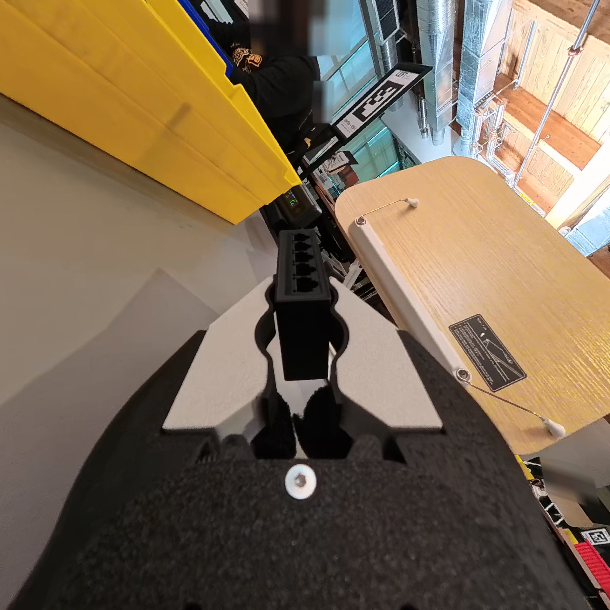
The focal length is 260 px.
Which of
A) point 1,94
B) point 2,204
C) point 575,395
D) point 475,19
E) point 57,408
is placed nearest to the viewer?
point 57,408

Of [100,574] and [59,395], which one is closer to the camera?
[100,574]

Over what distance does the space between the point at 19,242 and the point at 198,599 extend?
0.16 meters

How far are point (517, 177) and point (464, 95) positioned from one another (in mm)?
1432

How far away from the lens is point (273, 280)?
126 mm

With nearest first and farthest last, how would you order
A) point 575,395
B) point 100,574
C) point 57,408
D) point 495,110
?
point 100,574 < point 57,408 < point 575,395 < point 495,110

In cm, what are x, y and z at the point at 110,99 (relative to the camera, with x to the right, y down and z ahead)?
(-13.4, -14.1, 17.6)

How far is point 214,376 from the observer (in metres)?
0.08

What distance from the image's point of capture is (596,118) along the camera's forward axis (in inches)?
111.33

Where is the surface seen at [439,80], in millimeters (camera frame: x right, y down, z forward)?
(1945, -3252, 3707)

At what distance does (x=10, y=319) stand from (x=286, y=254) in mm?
120

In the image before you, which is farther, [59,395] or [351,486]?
[59,395]

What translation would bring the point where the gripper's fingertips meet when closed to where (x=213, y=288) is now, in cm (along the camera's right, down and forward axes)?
(-8.0, 0.1, 7.4)

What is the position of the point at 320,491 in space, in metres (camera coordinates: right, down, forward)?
(0.003, 0.035, 0.049)

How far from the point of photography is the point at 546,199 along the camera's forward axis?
4083 mm

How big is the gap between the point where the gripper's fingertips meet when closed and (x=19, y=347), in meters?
0.13

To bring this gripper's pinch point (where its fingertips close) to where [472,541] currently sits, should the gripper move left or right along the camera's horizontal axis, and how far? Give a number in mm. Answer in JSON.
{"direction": "right", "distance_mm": 29}

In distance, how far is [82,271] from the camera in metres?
0.14

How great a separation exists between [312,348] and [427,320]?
6.47 inches

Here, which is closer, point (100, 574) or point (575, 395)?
point (100, 574)

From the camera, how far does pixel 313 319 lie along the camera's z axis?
0.11 meters

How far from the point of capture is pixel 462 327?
0.863 ft

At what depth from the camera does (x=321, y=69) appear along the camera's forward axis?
4915 mm

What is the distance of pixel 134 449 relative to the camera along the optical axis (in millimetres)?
59

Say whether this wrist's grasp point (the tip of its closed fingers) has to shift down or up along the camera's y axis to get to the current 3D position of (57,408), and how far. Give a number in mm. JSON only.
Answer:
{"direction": "down", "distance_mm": 56}

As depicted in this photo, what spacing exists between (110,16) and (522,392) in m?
0.40

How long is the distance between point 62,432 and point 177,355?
6.3 cm
